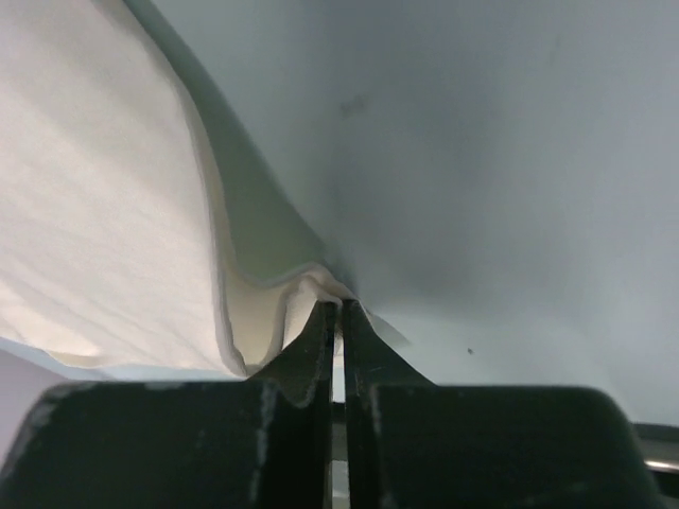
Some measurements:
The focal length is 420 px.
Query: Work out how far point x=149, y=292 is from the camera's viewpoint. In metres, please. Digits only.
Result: 0.183
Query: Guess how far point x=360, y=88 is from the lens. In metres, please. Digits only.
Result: 0.078
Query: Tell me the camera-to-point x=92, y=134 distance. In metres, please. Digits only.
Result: 0.109
